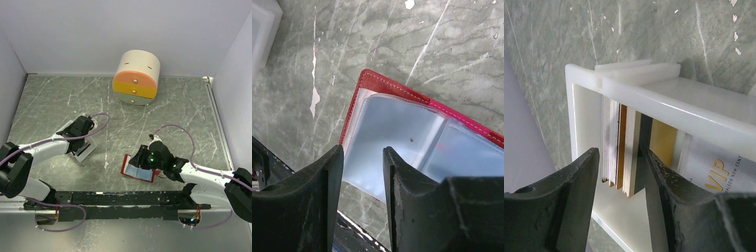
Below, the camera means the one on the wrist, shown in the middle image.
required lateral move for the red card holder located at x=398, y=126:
Right
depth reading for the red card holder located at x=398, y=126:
15.4 cm
